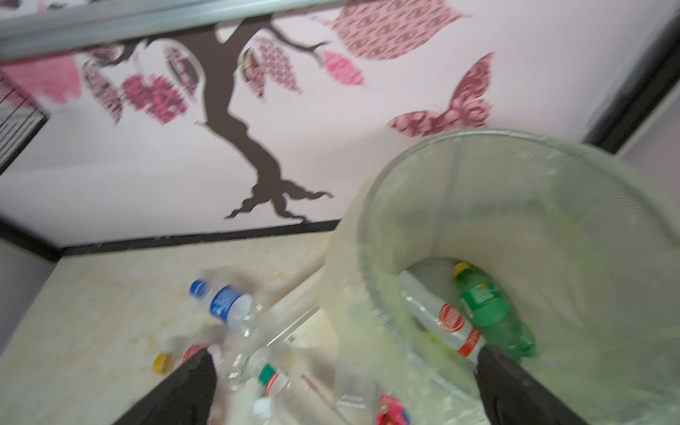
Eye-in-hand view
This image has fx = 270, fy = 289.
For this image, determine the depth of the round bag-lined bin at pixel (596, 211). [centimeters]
26.9 cm

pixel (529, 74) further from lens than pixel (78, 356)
No

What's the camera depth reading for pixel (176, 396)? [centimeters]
7.7 cm

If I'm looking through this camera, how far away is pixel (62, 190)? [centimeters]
55.0 cm

